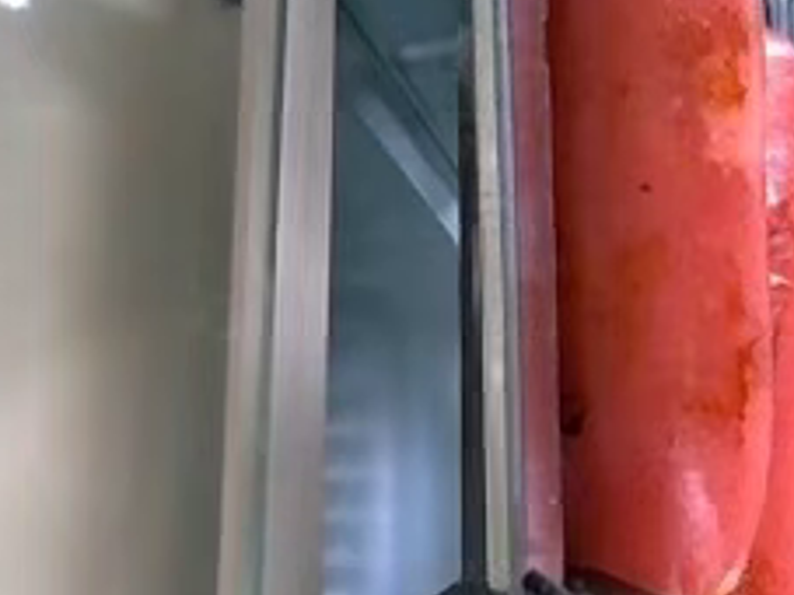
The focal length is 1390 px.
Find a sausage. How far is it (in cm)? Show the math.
Pixel: (652, 190)
Endpoints: (552, 138), (762, 132)
Span in the image = √((762 − 552)² + (138 − 132)²) = 210 px
Actual span ≈ 1.6 cm
Depth = focal length × actual span / span in the image = 1390 × 1.6 / 210 = 10.6 cm
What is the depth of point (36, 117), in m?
0.261
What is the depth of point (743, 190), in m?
0.101
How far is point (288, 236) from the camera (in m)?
0.215
